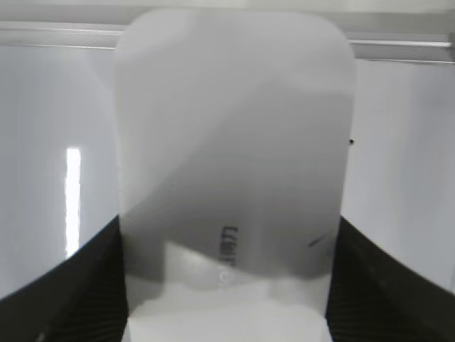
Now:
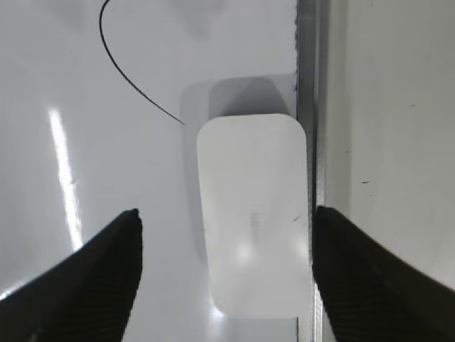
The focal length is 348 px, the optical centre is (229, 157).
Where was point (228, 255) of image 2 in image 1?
out of view
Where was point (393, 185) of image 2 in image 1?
out of view
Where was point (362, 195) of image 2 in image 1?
out of view
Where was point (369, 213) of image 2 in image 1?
out of view
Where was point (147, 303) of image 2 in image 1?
out of view
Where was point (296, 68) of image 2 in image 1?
out of view
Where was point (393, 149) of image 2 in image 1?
out of view
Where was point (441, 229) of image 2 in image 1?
out of view
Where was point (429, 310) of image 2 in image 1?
on the gripper
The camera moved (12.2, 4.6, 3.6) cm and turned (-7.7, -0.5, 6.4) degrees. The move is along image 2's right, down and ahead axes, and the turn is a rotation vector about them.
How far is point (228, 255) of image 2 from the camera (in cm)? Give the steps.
Match in image 1: out of view, so can't triangulate
Estimated depth ≈ 21.7 cm
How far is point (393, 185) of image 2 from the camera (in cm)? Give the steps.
Match in image 1: out of view, so can't triangulate
Estimated depth ≈ 22.7 cm
